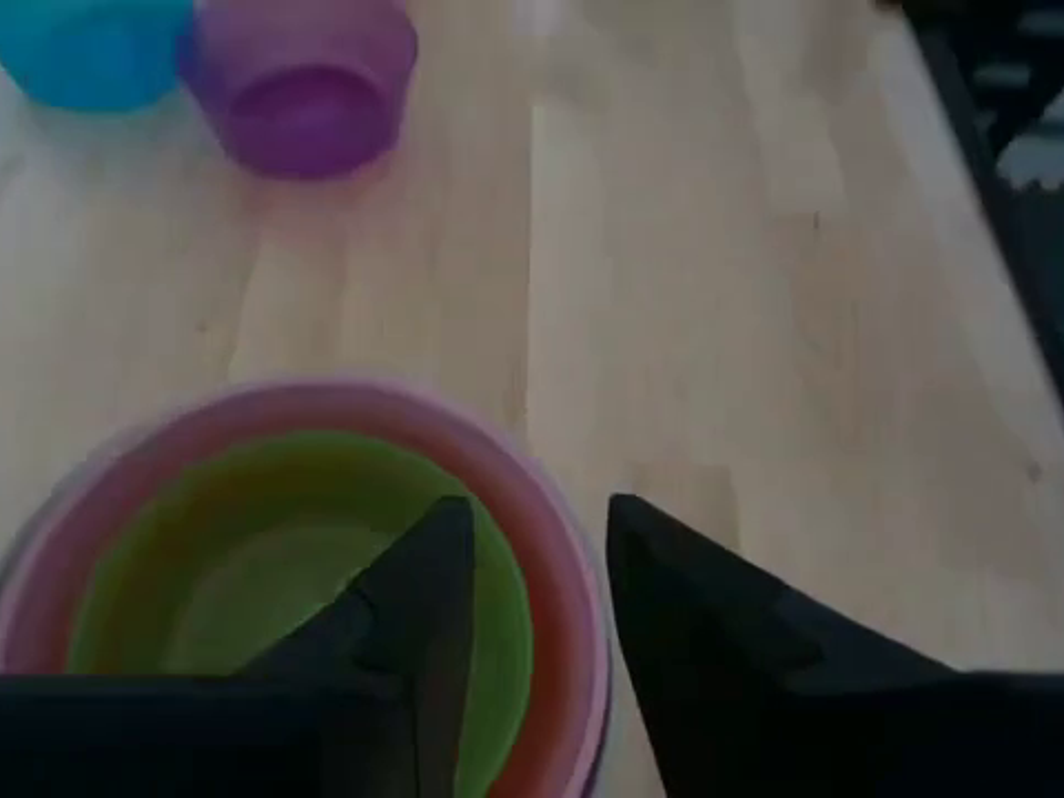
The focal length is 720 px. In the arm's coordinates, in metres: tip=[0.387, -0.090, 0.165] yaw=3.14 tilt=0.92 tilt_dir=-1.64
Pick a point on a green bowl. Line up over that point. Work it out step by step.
Green bowl: at (247, 544)
Going straight down, the gripper lands at: (492, 670)
Gap right in the image: about -0.075 m
Gap up in the image: about 0.041 m
Image right, in the arm's axes = (cos(yaw), sin(yaw)) = (cos(3.14), sin(3.14)) = (-1.000, 0.002)
Image up, in the arm's axes = (-sin(yaw), cos(yaw)) = (-0.002, -1.000)
Move = gap right * image right + gap up * image up = -0.075 * (-1.000, 0.002) + 0.041 * (-0.002, -1.000) = (0.075, -0.041) m
New position = tip + move = (0.387, -0.090) + (0.075, -0.041) = (0.462, -0.131) m
Length of the move = sqrt(0.075^2 + (-0.041)^2) = 0.085 m
Lined up before the move (within 0.02 m)? 0.085 >= 0.02, so no
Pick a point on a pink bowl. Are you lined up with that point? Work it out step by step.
Pink bowl: at (395, 413)
Going straight down, the gripper lands at: (492, 670)
Gap right in the image: about -0.029 m
Gap up in the image: about 0.070 m
Image right, in the arm's axes = (cos(yaw), sin(yaw)) = (cos(3.14), sin(3.14)) = (-1.000, 0.002)
Image up, in the arm's axes = (-sin(yaw), cos(yaw)) = (-0.002, -1.000)
Move = gap right * image right + gap up * image up = -0.029 * (-1.000, 0.002) + 0.070 * (-0.002, -1.000) = (0.029, -0.070) m
New position = tip + move = (0.387, -0.090) + (0.029, -0.070) = (0.416, -0.160) m
Length of the move = sqrt(0.029^2 + (-0.070)^2) = 0.076 m
Lined up (within 0.02 m)? 0.076 >= 0.02, so no
